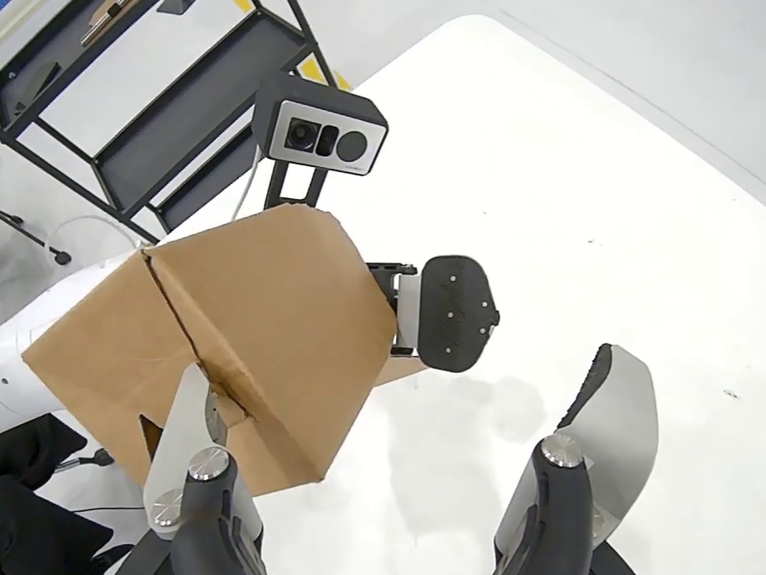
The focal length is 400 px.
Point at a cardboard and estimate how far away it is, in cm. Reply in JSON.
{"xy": [273, 299], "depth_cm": 14.1}
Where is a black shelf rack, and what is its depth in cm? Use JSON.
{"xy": [194, 111], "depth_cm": 113.5}
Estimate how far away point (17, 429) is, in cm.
77.2
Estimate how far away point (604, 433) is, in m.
0.082
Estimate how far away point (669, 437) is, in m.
0.315
